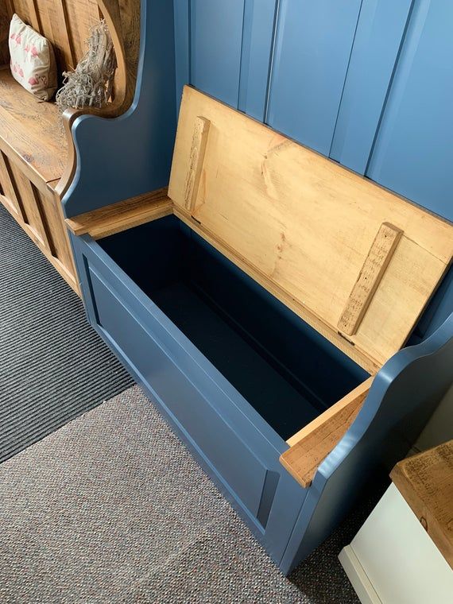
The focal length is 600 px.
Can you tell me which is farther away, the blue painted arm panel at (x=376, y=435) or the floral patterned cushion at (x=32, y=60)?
the floral patterned cushion

